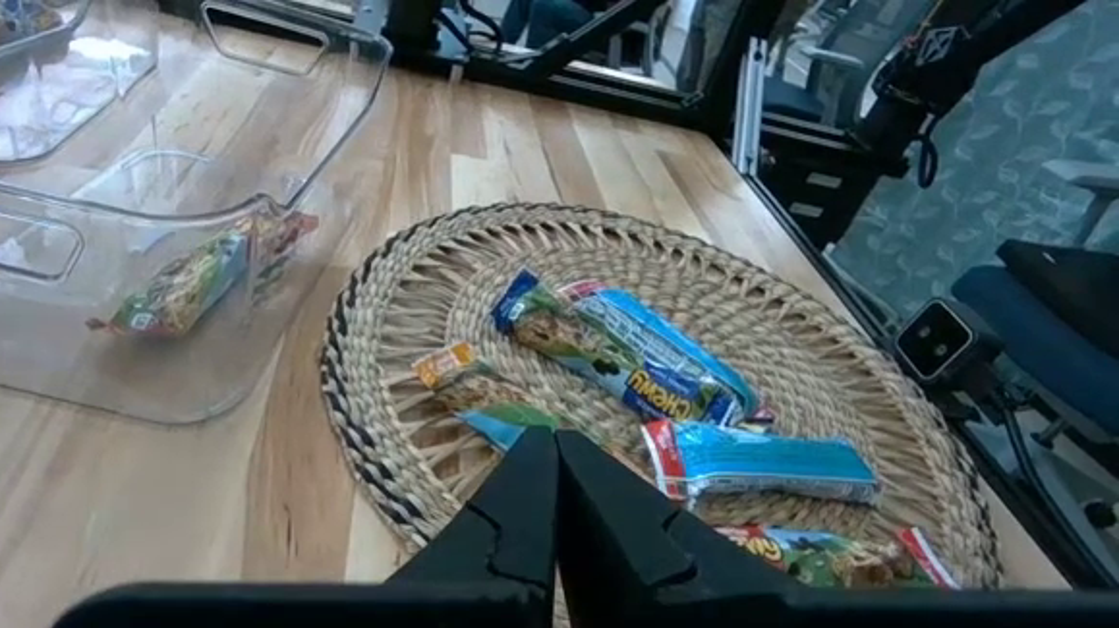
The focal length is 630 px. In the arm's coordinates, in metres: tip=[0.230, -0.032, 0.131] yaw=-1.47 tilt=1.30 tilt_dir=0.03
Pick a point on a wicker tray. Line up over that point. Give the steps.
Wicker tray: pixel (420, 292)
Spot straight below the gripper: below the image
Offset right in the image: about -0.034 m
Offset up in the image: about 0.209 m
Image right, in the arm's axes = (cos(yaw), sin(yaw)) = (cos(-1.47), sin(-1.47)) = (0.101, -0.995)
Image up, in the arm's axes = (-sin(yaw), cos(yaw)) = (0.995, 0.101)
Move = offset right * image right + offset up * image up = -0.034 * (0.101, -0.995) + 0.209 * (0.995, 0.101) = (0.205, 0.055) m
New position = tip + move = (0.230, -0.032) + (0.205, 0.055) = (0.435, 0.023) m
Length of the move = sqrt(0.205^2 + 0.055^2) = 0.212 m
Already lined up (within 0.02 m)? 0.212 >= 0.02, so no
